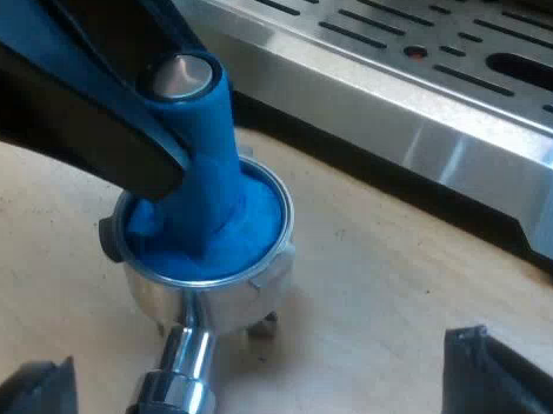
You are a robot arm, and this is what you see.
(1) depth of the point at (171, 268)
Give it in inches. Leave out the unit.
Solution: 8.7
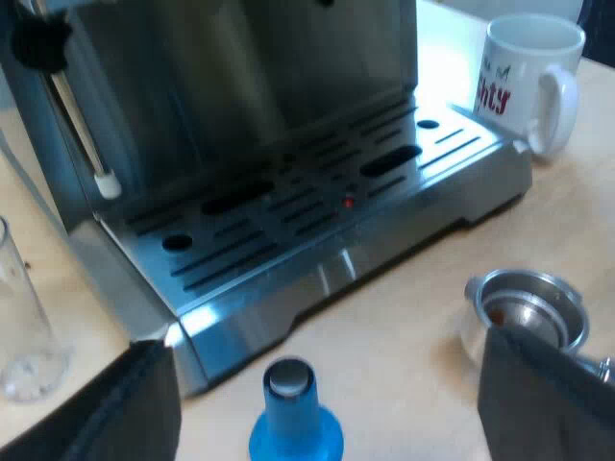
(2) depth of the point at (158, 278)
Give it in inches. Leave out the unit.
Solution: 13.6
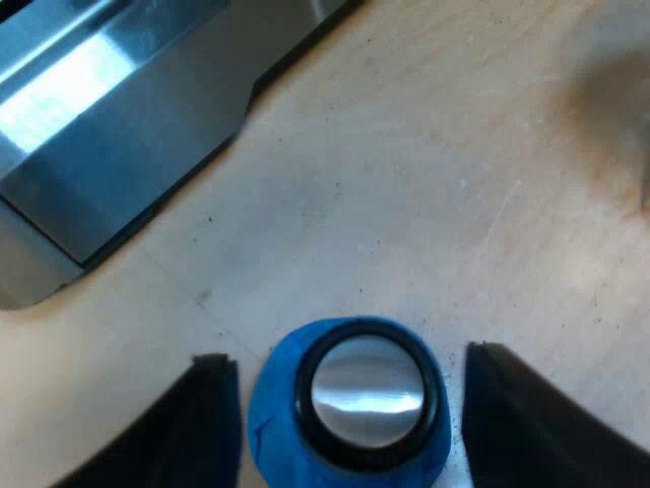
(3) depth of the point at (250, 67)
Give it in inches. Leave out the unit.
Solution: 6.5
